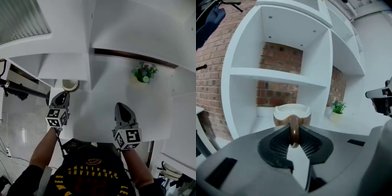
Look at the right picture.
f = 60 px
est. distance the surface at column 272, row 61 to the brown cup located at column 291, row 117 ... 41.9 centimetres
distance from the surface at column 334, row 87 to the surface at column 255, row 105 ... 85.4 centimetres
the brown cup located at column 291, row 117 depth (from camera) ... 11.2 centimetres
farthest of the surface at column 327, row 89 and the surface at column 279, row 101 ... The surface at column 279, row 101
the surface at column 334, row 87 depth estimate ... 65.0 centimetres
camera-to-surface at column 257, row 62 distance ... 24.1 centimetres
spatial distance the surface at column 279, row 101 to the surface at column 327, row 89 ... 36.8 centimetres
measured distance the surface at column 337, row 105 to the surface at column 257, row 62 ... 62.2 centimetres
